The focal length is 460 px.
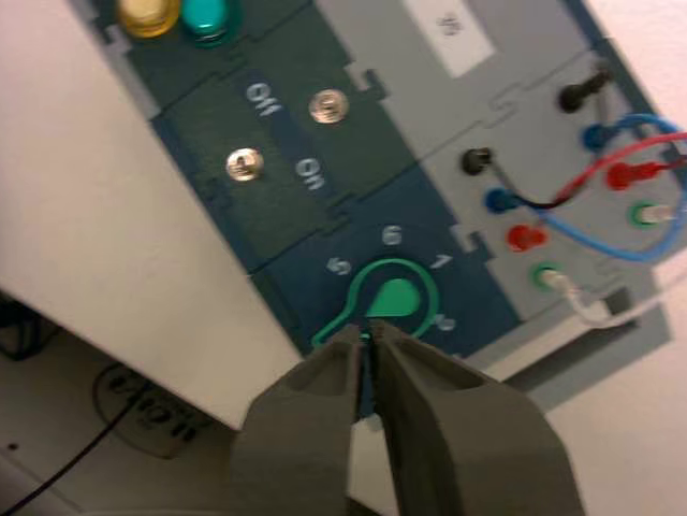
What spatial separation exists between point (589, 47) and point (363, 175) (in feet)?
0.418

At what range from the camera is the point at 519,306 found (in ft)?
0.771

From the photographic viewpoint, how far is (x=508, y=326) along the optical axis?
23.6 centimetres

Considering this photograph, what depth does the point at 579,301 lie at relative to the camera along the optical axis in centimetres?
23.2

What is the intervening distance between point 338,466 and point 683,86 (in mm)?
356

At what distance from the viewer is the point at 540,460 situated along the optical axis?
71mm

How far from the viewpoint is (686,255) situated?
30.9cm

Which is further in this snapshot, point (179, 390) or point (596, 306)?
point (179, 390)

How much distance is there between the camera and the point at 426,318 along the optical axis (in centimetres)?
21.9

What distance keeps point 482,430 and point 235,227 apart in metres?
0.194

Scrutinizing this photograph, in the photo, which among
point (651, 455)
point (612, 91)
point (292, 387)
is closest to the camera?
point (292, 387)

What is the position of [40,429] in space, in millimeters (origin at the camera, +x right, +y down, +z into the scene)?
(-329, 186, 489)

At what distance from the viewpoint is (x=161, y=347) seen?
344 mm

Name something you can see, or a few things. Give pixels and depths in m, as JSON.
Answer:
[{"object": "knob", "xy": [383, 303], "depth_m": 0.220}, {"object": "box", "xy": [390, 76], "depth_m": 0.232}]

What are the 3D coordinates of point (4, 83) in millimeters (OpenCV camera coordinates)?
(-256, -132, 339)

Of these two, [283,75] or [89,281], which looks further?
[89,281]

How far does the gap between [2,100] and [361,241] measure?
30.7 centimetres

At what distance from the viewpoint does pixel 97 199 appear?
13.39 inches
